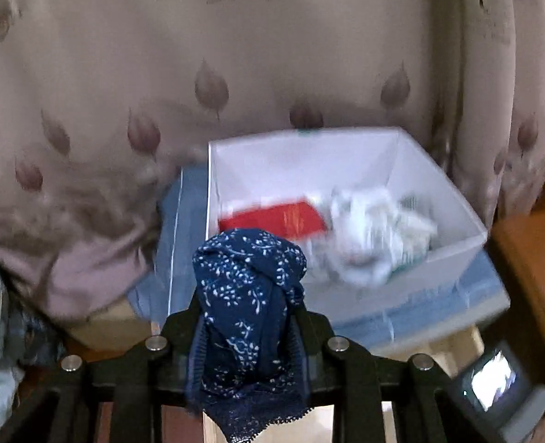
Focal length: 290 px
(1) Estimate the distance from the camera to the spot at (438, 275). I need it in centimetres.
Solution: I'd estimate 26.7 centimeters.
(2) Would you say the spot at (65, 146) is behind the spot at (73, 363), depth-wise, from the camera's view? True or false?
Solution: True.
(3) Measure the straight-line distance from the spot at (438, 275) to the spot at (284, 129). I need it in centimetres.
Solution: Straight line: 33.6 centimeters.
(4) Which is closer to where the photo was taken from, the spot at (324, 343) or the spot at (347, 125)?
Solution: The spot at (324, 343) sits closer.
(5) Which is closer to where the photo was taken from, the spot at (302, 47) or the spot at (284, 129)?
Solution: The spot at (302, 47), by the look of it.
